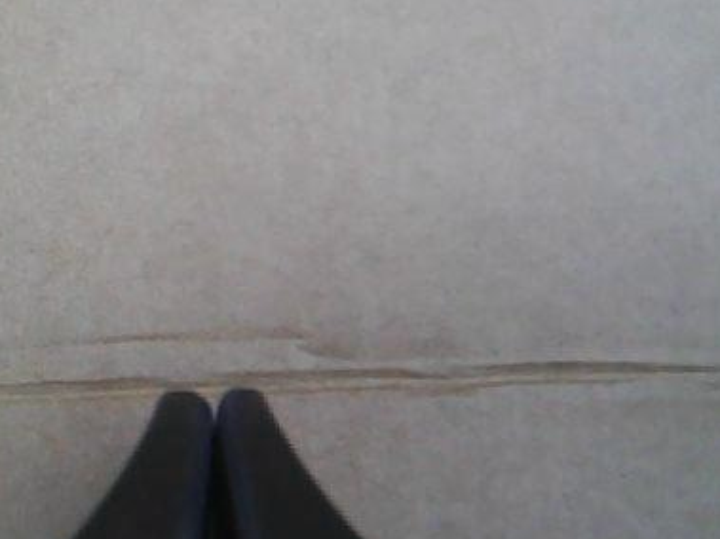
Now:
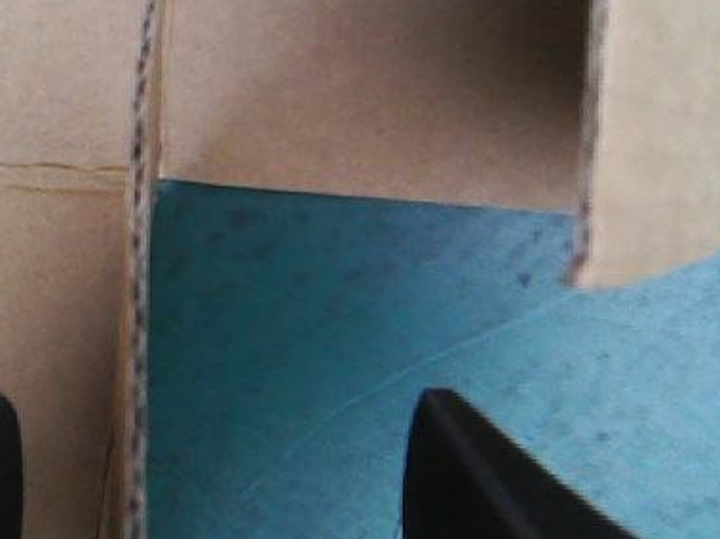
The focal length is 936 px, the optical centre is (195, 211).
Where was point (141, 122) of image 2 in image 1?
out of view
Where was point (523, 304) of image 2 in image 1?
out of view
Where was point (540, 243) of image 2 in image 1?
out of view
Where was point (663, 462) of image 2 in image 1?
out of view
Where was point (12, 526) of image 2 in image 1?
on the gripper
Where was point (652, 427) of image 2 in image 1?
out of view
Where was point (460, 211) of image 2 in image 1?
out of view
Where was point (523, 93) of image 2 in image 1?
out of view
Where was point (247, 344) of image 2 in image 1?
out of view
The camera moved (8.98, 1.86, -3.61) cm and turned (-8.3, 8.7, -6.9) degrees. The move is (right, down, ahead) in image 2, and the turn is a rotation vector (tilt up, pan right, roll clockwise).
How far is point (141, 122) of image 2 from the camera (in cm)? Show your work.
In image 1: out of view, so can't triangulate
Depth ≈ 17.5 cm
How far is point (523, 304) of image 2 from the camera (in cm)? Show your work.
In image 1: out of view, so can't triangulate
Depth ≈ 17.5 cm
